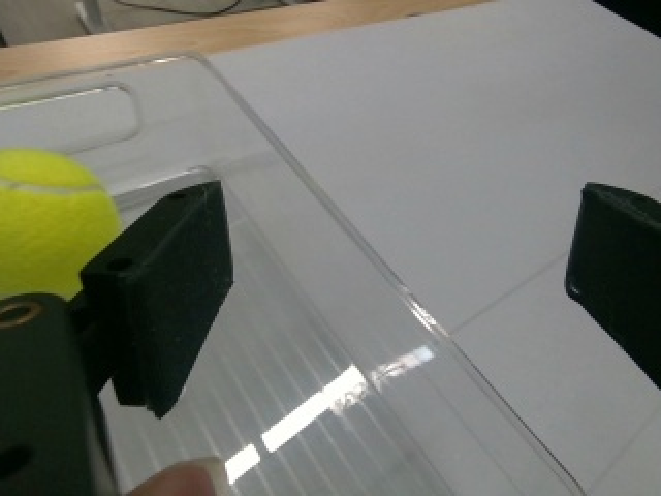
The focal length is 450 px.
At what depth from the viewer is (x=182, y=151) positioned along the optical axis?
11.65 inches

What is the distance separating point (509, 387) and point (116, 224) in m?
0.197

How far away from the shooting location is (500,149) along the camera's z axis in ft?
1.109

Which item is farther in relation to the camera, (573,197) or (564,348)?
(573,197)

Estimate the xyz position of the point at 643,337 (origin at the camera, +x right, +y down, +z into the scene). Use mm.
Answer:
(58, 17, 78)

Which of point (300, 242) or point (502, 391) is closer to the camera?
point (502, 391)

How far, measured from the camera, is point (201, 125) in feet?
1.010

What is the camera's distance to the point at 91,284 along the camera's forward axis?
7.1 cm

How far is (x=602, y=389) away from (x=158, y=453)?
21.0 cm

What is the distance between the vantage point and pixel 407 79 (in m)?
0.387

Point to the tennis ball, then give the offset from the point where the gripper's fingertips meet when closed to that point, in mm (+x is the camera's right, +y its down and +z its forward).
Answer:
[23, 222], offset (-125, -5, 66)

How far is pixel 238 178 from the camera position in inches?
11.25

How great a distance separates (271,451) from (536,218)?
223 mm

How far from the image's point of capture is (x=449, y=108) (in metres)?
0.367

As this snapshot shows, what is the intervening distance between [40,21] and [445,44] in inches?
70.70

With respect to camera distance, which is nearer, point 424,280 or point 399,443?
point 399,443

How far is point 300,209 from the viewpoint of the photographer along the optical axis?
274mm

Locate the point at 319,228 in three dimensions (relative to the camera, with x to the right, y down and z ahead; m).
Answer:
(-0.006, -0.012, 0.266)
